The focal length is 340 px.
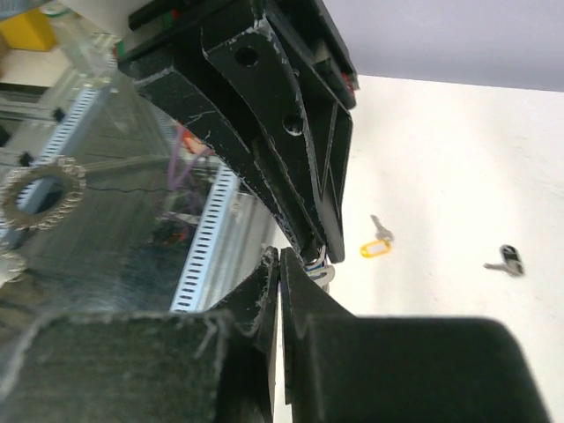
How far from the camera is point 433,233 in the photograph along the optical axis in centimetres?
54.9

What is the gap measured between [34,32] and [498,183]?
102.27 inches

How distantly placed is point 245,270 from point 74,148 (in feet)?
1.482

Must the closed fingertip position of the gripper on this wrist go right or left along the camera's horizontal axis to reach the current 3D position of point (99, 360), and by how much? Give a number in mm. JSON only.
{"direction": "left", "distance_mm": 16}

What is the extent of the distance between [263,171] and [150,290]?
1.454 feet

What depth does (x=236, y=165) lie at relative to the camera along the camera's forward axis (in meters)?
0.150

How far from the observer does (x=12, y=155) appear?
2.243 feet

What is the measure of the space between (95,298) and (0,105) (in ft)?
1.866

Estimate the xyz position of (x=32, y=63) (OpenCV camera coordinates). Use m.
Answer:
(-1.542, -0.921, 2.084)

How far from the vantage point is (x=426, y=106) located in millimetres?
696

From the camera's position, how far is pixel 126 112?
733 mm

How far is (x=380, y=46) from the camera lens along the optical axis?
749 millimetres

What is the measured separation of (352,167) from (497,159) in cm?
26.6

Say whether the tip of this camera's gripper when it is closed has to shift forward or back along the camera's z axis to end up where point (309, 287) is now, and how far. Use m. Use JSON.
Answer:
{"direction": "back", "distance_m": 0.052}

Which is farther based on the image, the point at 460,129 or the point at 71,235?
the point at 460,129

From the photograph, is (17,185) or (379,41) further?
(379,41)

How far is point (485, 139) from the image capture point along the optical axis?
0.644 m

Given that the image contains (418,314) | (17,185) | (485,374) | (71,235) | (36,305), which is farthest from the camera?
(17,185)

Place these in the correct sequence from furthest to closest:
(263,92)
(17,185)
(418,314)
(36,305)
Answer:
(17,185), (36,305), (418,314), (263,92)

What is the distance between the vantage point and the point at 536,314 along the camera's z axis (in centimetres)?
47.7

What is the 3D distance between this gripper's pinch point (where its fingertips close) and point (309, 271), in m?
0.029

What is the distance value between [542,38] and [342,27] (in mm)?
394

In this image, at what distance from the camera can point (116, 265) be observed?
54.9 centimetres

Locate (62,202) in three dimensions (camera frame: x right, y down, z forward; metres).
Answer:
(-0.402, -0.021, 0.618)

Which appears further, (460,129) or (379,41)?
(379,41)

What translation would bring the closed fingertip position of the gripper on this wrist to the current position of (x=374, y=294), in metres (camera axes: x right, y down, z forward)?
(0.136, 0.101, 0.353)

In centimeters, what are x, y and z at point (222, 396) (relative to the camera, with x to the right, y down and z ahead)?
(-0.6, 1.7, 3.2)
